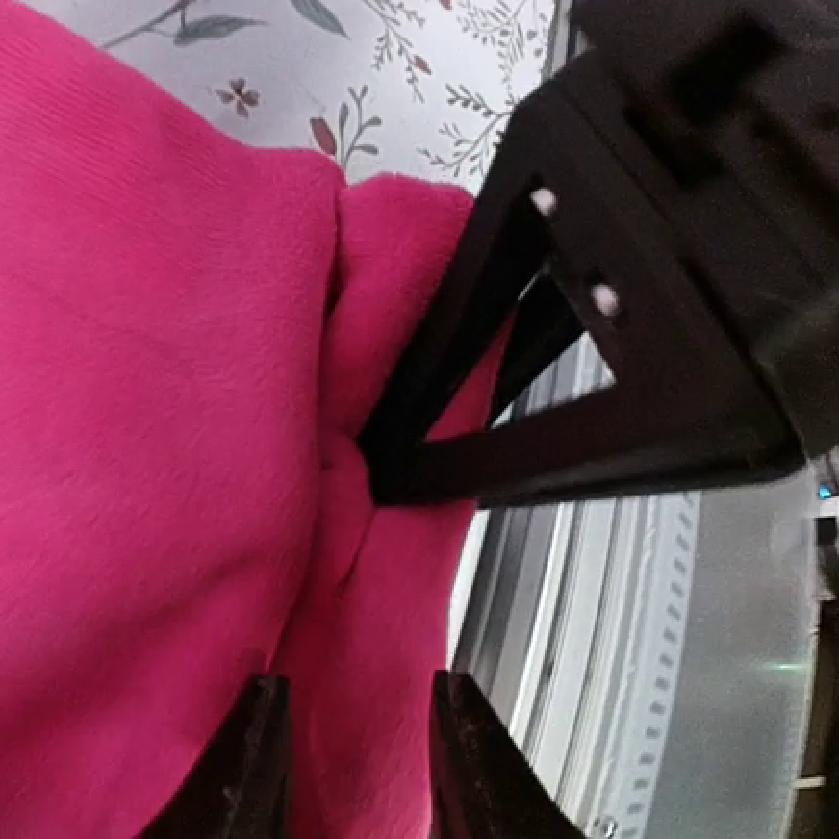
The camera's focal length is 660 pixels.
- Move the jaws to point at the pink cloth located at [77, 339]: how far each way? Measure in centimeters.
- 4.3 centimetres left / 5.1 centimetres up
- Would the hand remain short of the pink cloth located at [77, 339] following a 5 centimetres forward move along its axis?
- nope
